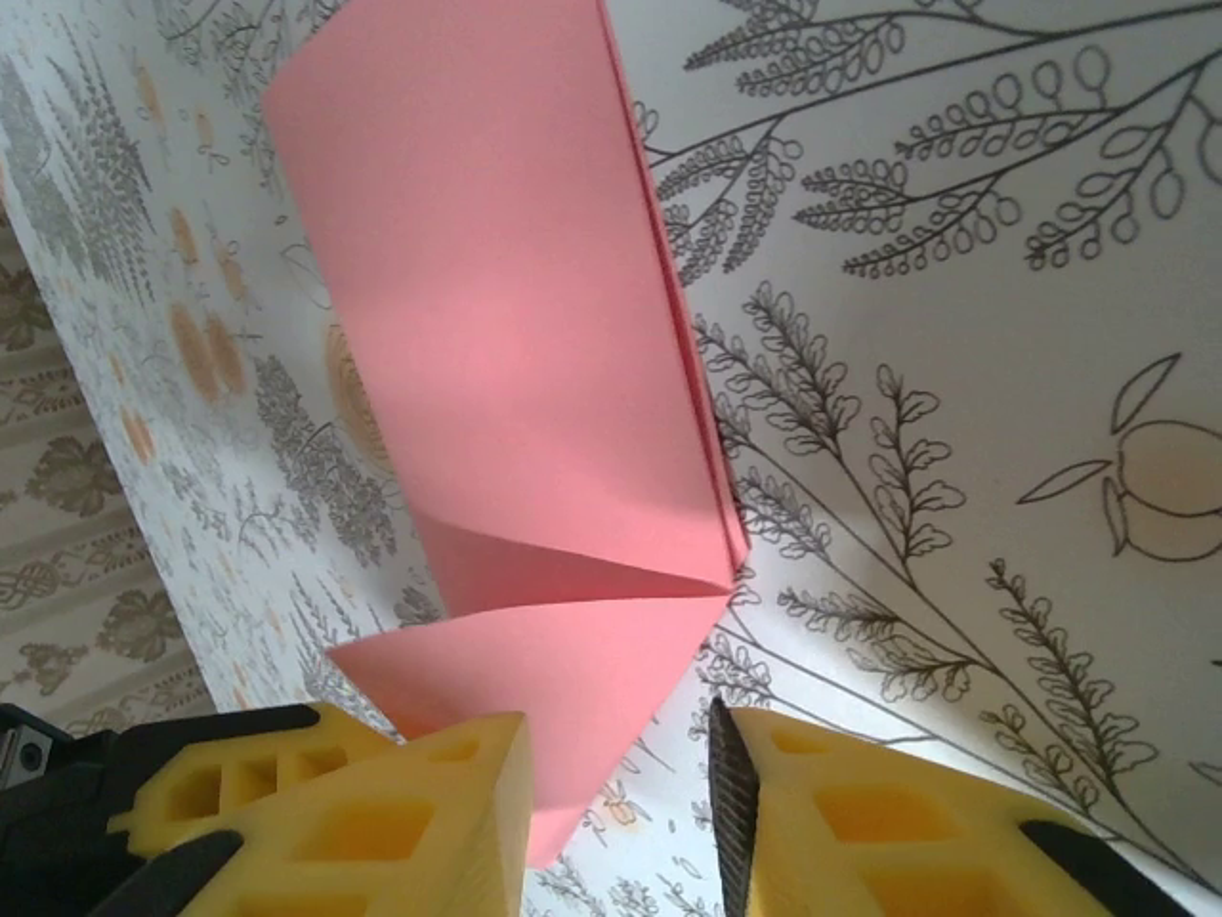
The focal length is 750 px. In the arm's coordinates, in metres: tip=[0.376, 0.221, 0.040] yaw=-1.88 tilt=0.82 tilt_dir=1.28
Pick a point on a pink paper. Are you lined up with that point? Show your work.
Pink paper: at (455, 142)
Going straight down, the gripper lands at: (759, 640)
Offset right in the image ~ -0.061 m
Offset up in the image ~ 0.068 m
Image right, in the arm's axes = (cos(yaw), sin(yaw)) = (cos(-1.88), sin(-1.88)) = (-0.304, -0.953)
Image up, in the arm's axes = (-sin(yaw), cos(yaw)) = (0.953, -0.304)
Move = offset right * image right + offset up * image up = -0.061 * (-0.304, -0.953) + 0.068 * (0.953, -0.304) = (0.083, 0.037) m
Goal = tip + move = (0.376, 0.221) + (0.083, 0.037) = (0.459, 0.258) m
Distance to move = sqrt(0.083**2 + 0.037**2) = 0.091 m
Lined up (within 0.02 m)? 0.091 >= 0.02, so no
